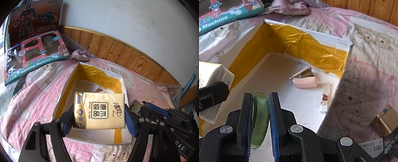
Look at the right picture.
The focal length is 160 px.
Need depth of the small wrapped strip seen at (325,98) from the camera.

0.374m.

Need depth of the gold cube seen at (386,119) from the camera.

0.300m.

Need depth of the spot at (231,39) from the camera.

0.492m.

